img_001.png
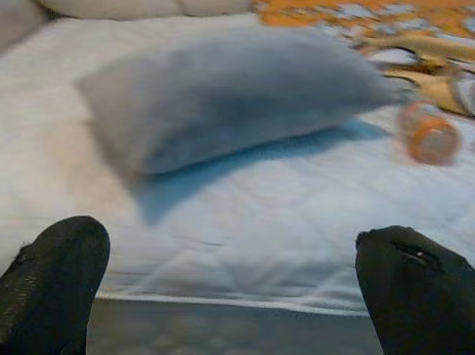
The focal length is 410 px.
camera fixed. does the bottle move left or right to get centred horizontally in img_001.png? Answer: left
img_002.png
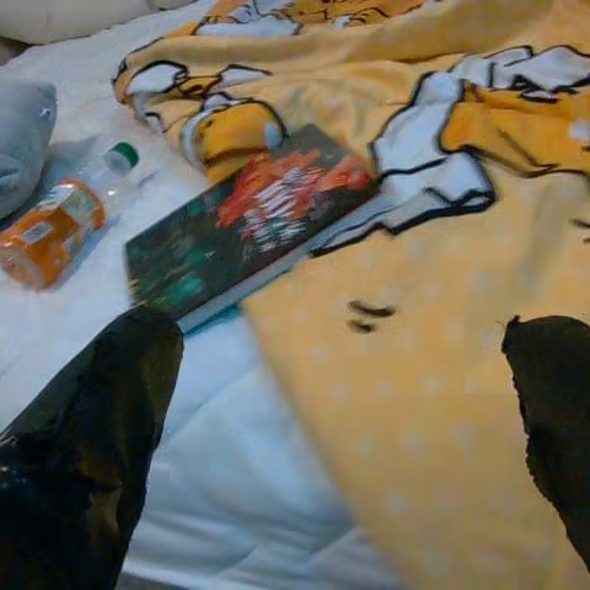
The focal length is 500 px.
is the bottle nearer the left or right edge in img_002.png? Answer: left
